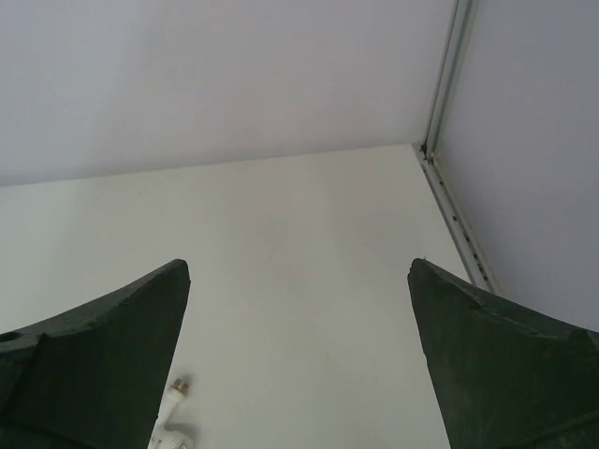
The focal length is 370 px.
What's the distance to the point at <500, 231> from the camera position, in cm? 58.6 cm
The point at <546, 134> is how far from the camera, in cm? 46.2 cm
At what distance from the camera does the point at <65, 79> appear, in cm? 64.9 cm
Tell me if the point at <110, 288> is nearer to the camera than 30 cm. no
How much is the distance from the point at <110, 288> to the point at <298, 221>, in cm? 34.1 cm
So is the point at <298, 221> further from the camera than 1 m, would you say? no
